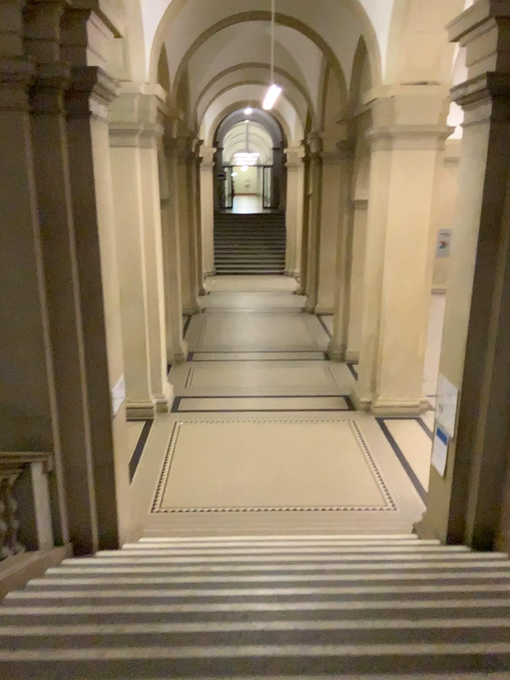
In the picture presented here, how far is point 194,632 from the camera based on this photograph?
2553mm

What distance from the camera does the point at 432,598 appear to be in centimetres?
304

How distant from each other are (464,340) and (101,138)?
128 inches

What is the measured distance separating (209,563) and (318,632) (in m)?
1.54

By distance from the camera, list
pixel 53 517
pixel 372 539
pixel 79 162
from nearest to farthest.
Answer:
pixel 79 162, pixel 53 517, pixel 372 539

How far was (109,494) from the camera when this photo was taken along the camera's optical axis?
4.77 m

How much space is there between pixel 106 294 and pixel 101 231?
499mm

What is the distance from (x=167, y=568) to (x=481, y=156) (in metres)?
3.76

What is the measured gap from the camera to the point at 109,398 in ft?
15.3

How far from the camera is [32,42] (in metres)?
3.71

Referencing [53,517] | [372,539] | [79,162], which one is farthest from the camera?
[372,539]

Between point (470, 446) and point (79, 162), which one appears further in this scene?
point (470, 446)

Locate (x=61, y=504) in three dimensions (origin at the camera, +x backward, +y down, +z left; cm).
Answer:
(-441, 135, 151)

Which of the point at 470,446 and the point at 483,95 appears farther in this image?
the point at 470,446

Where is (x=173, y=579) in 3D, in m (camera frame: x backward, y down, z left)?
(-3.49, 1.53, 0.51)

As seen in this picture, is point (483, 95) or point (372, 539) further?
point (372, 539)

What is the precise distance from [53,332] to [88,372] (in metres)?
0.46

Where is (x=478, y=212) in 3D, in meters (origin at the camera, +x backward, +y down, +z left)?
(-4.36, -0.93, -1.74)

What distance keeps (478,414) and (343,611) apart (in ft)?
7.87

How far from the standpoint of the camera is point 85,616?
274 centimetres

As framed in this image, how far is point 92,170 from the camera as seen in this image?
4137 mm

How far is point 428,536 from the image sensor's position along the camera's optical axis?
15.8ft

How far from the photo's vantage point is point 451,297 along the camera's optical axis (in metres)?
4.70
